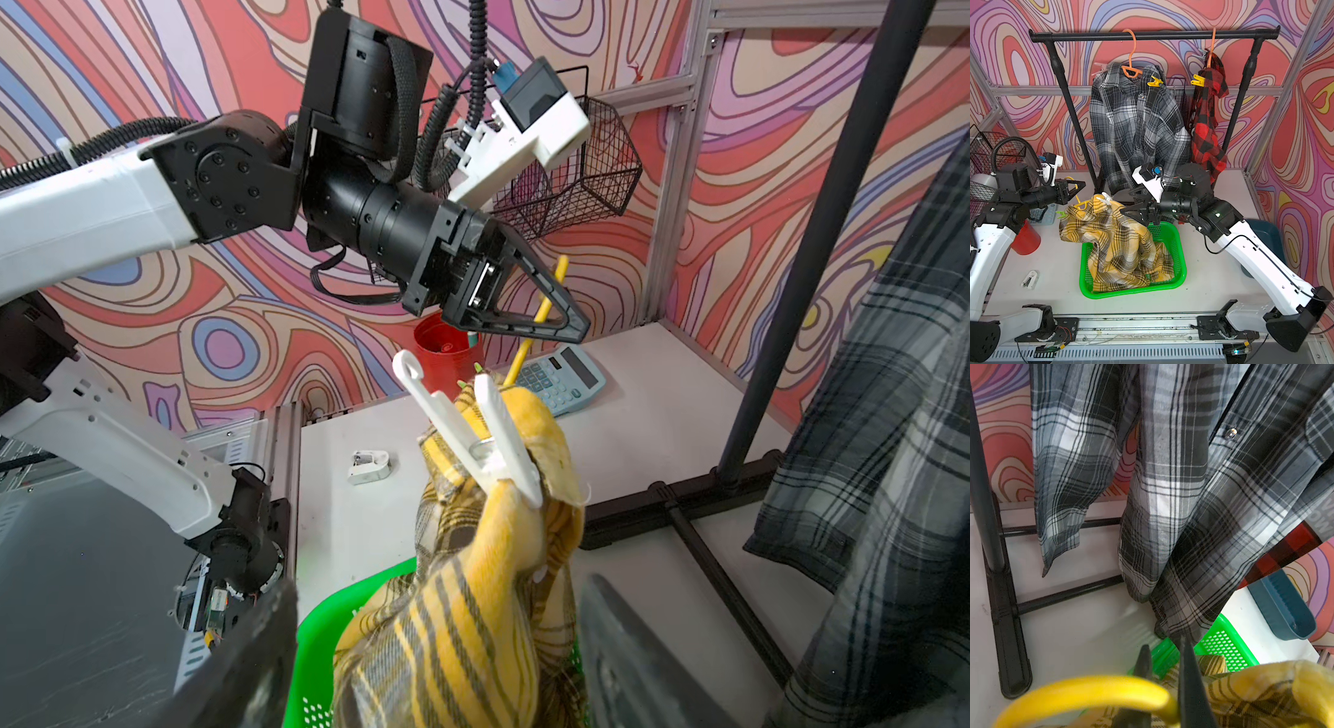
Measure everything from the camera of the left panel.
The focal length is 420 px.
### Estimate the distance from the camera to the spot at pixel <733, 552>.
It's about 519 mm away.

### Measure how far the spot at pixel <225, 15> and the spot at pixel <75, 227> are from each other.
They're about 364 mm apart.

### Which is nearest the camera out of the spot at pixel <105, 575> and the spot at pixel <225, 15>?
The spot at pixel <225, 15> is in front.

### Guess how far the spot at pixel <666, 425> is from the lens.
Its depth is about 666 mm.

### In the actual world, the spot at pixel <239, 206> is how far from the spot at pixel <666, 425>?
Estimated: 624 mm.

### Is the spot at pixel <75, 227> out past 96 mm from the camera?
yes

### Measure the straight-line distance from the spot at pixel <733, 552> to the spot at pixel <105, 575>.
roughly 808 mm

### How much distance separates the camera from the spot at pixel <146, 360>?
624 mm from the camera.

